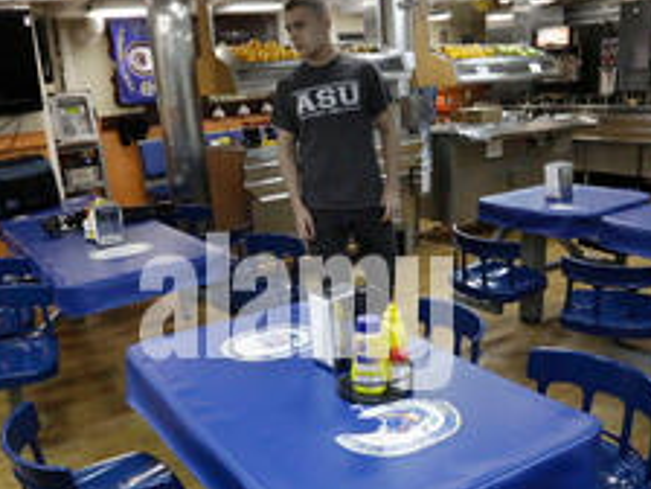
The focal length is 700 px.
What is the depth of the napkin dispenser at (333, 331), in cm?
203.3
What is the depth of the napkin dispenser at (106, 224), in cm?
382.2
